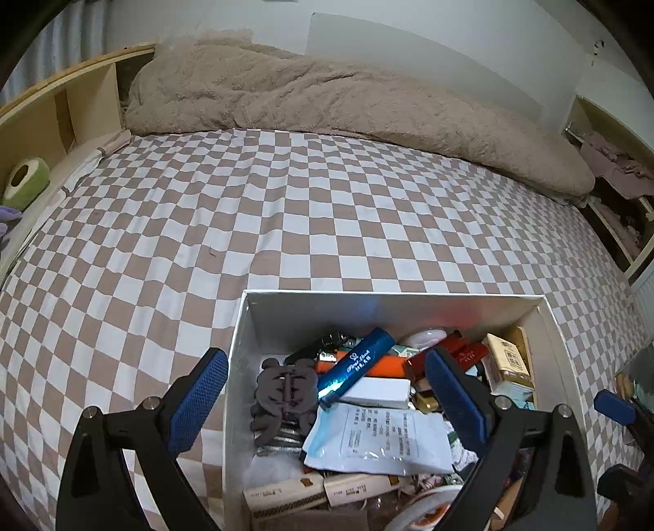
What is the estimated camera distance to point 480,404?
0.07 m

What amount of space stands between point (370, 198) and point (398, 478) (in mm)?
424

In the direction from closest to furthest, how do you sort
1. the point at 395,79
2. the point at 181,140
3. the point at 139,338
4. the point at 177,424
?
1. the point at 177,424
2. the point at 139,338
3. the point at 181,140
4. the point at 395,79

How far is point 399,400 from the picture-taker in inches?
6.47

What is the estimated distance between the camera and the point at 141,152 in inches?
17.51

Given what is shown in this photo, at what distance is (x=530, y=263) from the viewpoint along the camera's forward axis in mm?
419

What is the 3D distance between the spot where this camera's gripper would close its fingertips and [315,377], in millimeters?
60

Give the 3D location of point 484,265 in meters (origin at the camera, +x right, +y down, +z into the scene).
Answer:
(0.287, -0.026, 0.385)

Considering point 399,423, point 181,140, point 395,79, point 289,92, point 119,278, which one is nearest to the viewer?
point 399,423

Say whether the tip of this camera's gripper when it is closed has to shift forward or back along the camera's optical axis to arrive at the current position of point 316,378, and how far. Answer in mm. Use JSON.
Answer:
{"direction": "forward", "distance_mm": 46}

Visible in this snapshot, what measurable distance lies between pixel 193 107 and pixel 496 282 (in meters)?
0.82

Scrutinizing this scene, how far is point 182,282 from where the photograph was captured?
11.13 inches

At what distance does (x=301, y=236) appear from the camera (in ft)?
1.17

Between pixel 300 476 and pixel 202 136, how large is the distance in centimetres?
71.8

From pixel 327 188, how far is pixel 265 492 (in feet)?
1.47

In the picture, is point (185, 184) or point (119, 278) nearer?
point (119, 278)

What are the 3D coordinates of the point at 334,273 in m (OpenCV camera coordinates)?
(0.014, -0.009, 0.330)

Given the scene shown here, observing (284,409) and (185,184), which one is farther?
(185,184)

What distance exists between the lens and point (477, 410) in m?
0.06

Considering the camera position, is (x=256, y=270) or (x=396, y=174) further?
(x=396, y=174)

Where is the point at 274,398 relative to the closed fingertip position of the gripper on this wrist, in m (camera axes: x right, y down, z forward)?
(-0.035, 0.050, 0.033)

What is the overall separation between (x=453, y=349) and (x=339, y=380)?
120 millimetres

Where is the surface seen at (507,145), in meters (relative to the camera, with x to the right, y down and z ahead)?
(0.624, -0.457, 0.592)

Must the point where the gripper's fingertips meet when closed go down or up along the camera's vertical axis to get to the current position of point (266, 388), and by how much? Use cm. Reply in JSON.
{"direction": "down", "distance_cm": 4.5}

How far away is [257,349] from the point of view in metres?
0.21

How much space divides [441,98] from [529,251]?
0.56 m

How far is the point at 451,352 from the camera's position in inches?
8.37
